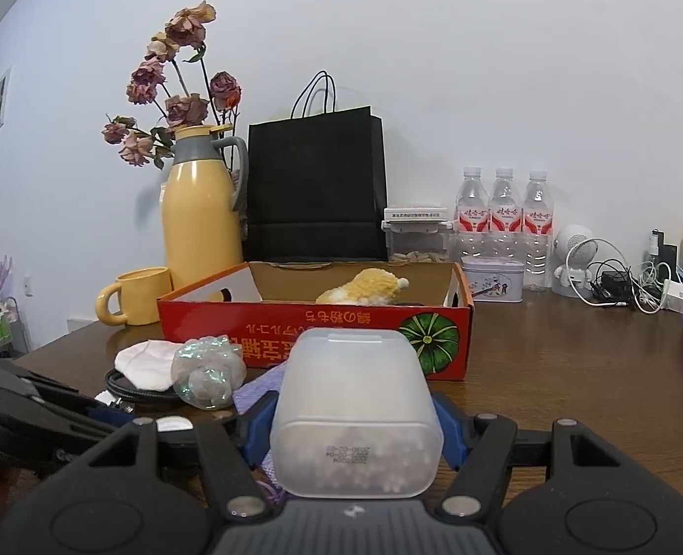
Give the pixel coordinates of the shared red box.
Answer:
[316,321]

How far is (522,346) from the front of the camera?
0.379 m

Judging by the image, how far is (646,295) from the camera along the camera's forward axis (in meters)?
0.487

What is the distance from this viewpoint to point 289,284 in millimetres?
573

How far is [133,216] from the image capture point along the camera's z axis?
924 mm

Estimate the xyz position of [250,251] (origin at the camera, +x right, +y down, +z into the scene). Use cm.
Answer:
(-17.7, -5.2, 70.0)

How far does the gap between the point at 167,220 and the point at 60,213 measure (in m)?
0.890

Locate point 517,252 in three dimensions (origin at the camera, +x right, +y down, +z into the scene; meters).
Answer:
(0.318, -0.050, 0.611)

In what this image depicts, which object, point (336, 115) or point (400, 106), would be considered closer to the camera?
point (336, 115)

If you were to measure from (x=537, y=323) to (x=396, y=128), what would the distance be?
1.487ft

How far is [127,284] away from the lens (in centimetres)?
50.3

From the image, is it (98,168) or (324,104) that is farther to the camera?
(98,168)

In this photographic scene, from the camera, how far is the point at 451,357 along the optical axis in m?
0.305

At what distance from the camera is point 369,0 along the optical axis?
627 mm

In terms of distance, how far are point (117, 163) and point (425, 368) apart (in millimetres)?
1046

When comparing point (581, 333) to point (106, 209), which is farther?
point (106, 209)

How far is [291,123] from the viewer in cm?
63.7

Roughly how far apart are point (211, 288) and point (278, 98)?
483 mm
